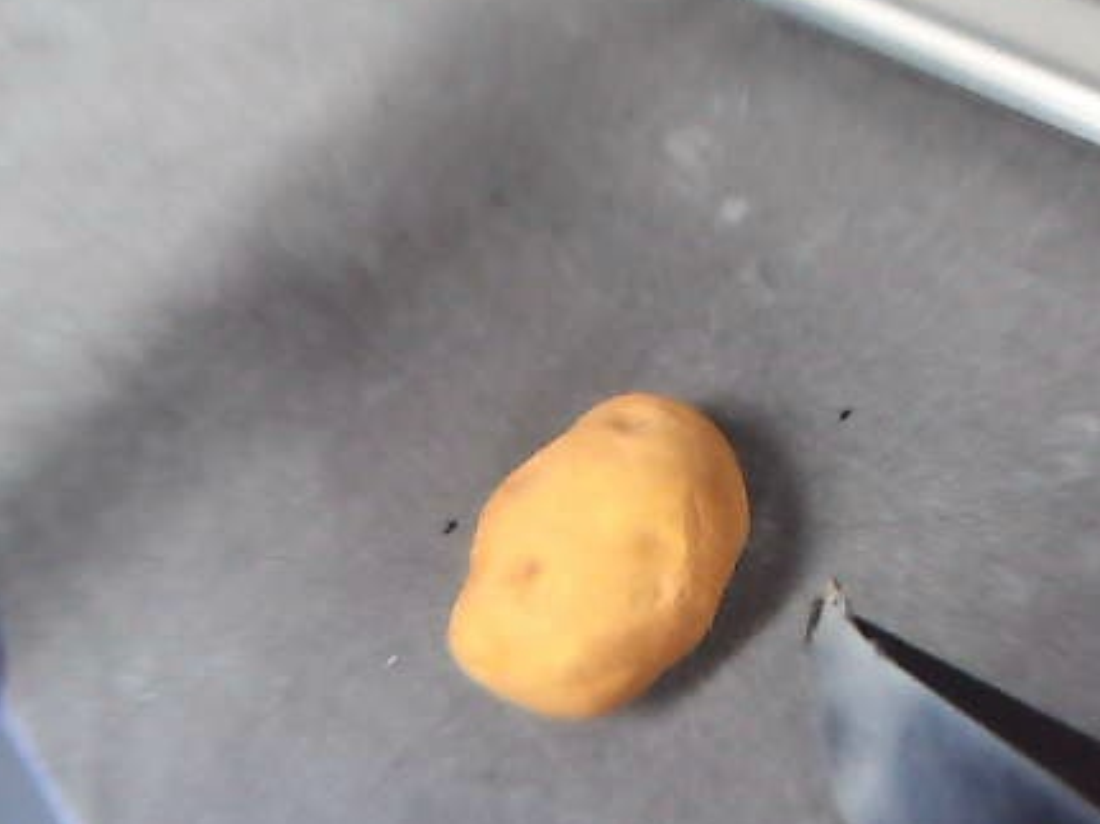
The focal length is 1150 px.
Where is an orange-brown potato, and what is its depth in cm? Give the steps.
Pixel: (603, 549)
Endpoints: (537, 713), (666, 399)
Span in pixels = √((666 - 537)² + (713 - 399)²) = 339 px
Real span ≈ 8.9 cm
Depth = focal length × real span / span in pixels = 1150 × 8.9 / 339 = 30.2 cm
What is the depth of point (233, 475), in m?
0.401
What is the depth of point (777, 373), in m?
0.342
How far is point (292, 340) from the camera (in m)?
0.417
